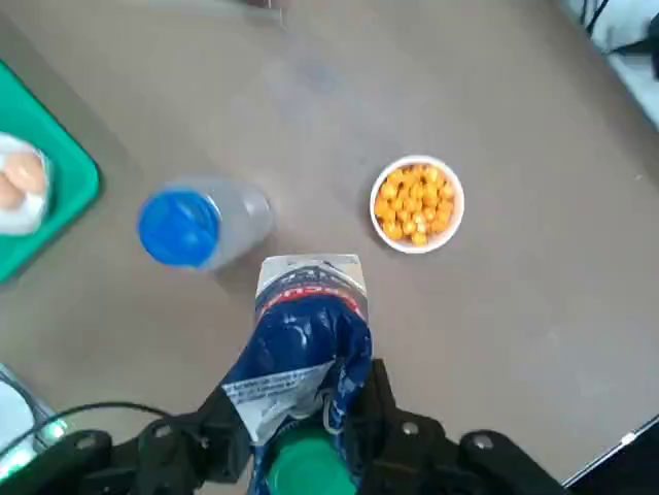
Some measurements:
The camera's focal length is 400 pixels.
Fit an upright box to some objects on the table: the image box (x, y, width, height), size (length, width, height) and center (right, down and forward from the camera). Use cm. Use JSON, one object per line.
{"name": "clear bottle with blue cap", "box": [137, 176, 137, 95], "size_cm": [7.7, 6.9, 25.6], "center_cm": [-10.8, -3.0, 43.1]}

